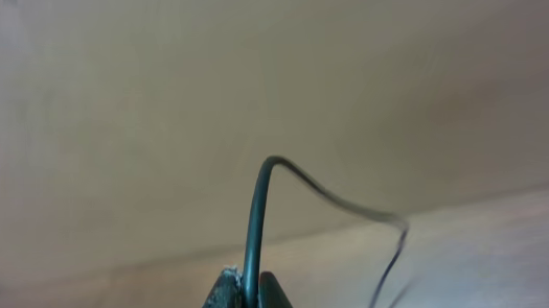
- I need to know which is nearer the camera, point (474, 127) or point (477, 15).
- point (477, 15)
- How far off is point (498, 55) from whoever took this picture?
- 0.324 m
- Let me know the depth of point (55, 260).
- 0.749 m
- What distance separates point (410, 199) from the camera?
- 0.507 m
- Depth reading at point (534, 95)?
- 0.359 m
